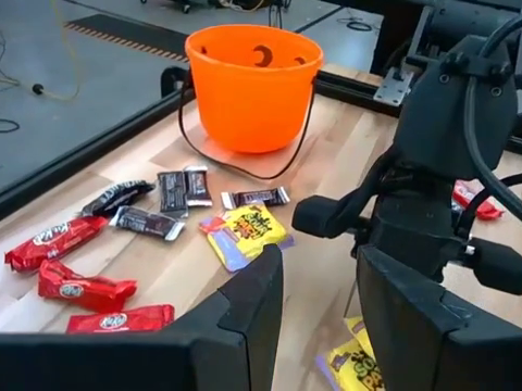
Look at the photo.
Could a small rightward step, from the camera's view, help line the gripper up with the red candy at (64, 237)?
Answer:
no
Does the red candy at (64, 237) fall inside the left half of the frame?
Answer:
yes
